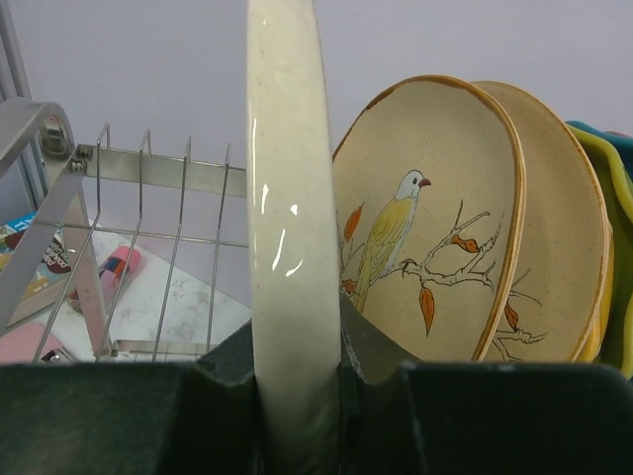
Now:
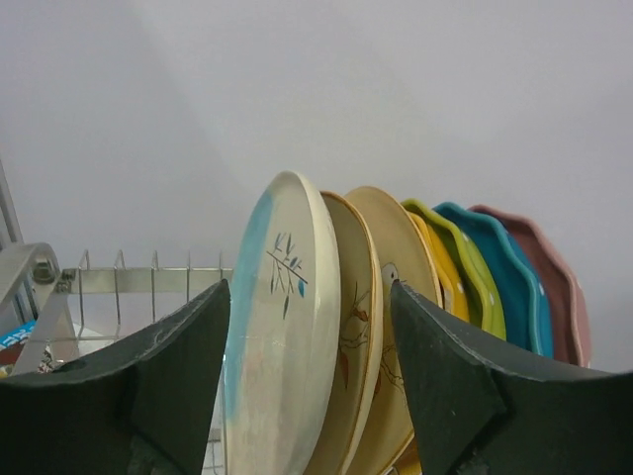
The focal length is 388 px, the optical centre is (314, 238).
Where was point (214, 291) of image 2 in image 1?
on the gripper
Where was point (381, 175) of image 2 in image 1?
hidden
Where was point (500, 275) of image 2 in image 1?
out of view
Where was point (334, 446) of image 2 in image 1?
hidden
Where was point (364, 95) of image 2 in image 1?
out of view
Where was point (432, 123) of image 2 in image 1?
[552, 27]
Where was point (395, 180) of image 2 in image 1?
hidden
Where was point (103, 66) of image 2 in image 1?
out of view
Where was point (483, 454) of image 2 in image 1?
on the gripper
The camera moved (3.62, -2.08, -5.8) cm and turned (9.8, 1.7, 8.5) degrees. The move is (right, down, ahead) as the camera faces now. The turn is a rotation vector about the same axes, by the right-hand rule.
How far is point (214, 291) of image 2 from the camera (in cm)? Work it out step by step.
Same point in image 1: it moves with the camera, so can't triangulate
Depth ≈ 13.2 cm
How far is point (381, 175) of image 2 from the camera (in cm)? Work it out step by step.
Same point in image 1: hidden, so can't triangulate
Depth ≈ 43.1 cm
